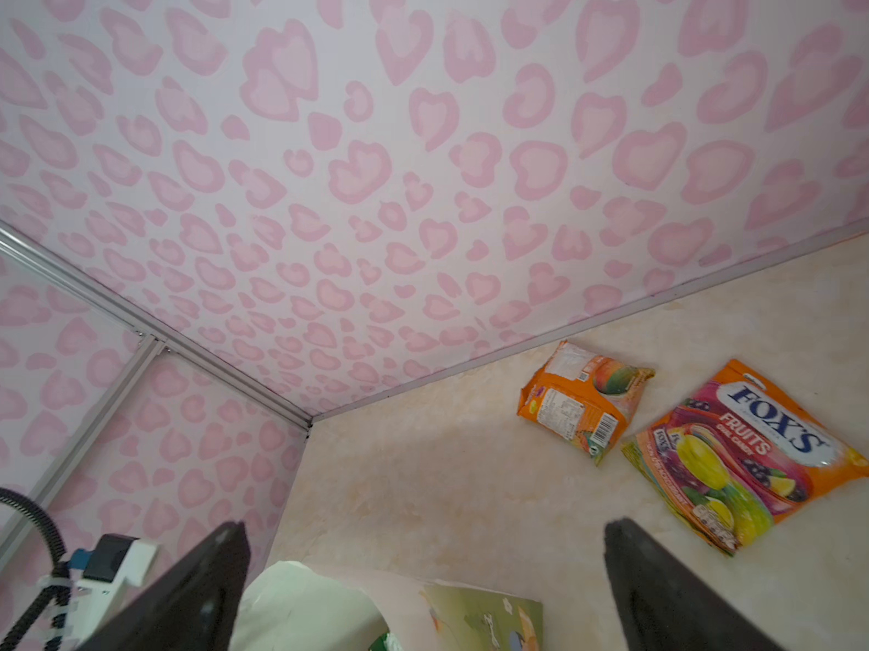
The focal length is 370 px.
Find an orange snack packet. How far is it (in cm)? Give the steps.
Pixel: (582, 394)
Edges: (543, 365), (630, 420)
Size in pixels = √((630 - 543)² + (420 - 365)²) = 103 px
True size ≈ 13.0 cm
Depth = focal length × true size / size in pixels = 370 × 13.0 / 103 = 46.7 cm
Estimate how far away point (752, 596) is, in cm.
31.2
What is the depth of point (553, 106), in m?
0.401
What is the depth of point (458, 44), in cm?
37.8
